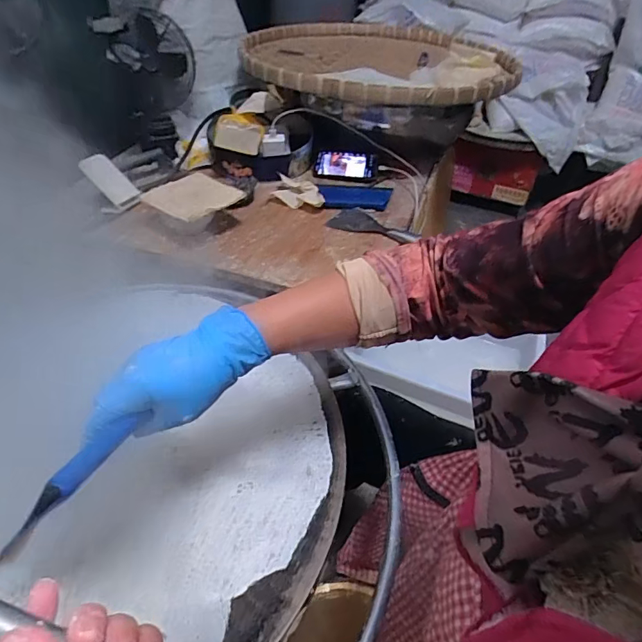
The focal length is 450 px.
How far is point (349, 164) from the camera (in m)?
1.129
